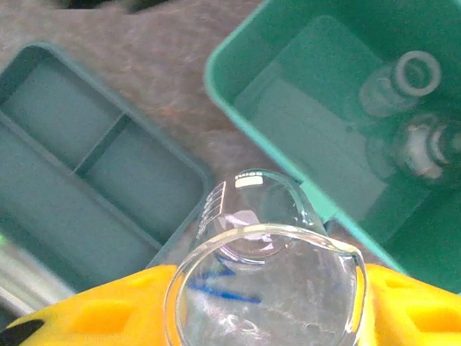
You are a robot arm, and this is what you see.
<question>If the camera were level and pointing due south, would the divided teal tray at pixel (100, 166) be toward the west or east?</question>
<answer>East</answer>
<question>After spinning the image half a turn, is the divided teal tray at pixel (100, 166) on the right-hand side?</question>
<answer>Yes</answer>
